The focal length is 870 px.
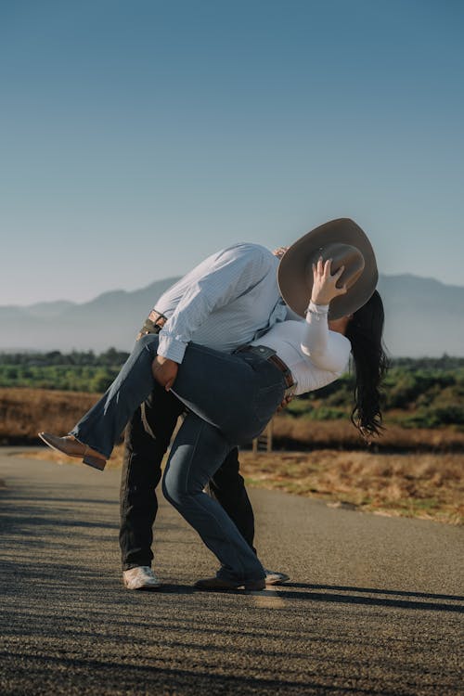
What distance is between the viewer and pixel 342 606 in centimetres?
374

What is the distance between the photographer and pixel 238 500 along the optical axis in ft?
14.6

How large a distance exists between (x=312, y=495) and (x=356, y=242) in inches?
300

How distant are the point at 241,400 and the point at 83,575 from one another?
1.32 meters

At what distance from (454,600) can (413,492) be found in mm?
7449

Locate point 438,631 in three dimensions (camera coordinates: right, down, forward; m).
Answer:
(0.78, 1.07, 3.29)

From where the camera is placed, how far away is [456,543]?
6.38m

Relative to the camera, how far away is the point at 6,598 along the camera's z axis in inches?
137

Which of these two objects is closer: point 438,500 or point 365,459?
point 438,500

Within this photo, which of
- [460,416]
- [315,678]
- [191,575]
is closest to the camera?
[315,678]

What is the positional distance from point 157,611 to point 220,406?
34.3 inches

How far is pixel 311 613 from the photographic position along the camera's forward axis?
11.5 ft

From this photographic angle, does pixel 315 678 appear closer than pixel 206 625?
Yes

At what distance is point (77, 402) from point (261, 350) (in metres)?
35.3

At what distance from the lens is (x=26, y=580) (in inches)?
158

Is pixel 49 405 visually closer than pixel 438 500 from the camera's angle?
No

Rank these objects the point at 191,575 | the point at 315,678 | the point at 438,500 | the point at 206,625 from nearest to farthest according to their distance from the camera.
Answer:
the point at 315,678 → the point at 206,625 → the point at 191,575 → the point at 438,500

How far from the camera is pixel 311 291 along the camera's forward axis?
398 centimetres

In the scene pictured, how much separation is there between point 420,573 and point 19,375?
67.5 m

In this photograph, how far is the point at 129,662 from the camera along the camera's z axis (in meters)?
2.53

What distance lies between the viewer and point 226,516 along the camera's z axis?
12.9ft

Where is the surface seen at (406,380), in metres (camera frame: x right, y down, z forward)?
(10.53, 1.93, 52.47)

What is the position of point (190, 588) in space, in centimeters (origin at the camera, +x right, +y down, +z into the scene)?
(-19, 111, 402)
